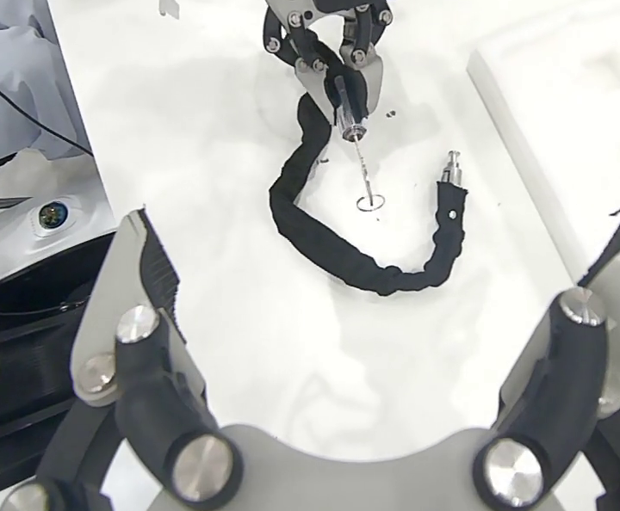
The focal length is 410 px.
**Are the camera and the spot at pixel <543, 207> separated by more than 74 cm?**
No.

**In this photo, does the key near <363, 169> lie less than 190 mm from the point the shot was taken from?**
No.

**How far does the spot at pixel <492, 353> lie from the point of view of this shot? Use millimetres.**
The spot at pixel <492, 353> lies at roughly 349 mm from the camera.

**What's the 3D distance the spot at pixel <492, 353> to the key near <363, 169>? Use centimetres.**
Taking depth into account, the spot at pixel <492, 353> and the key near <363, 169> are 19.9 cm apart.

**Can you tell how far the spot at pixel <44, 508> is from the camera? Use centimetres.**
The spot at pixel <44, 508> lies at roughly 7.6 cm from the camera.

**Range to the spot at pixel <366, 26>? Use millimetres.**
The spot at pixel <366, 26> has a depth from the camera of 248 mm.

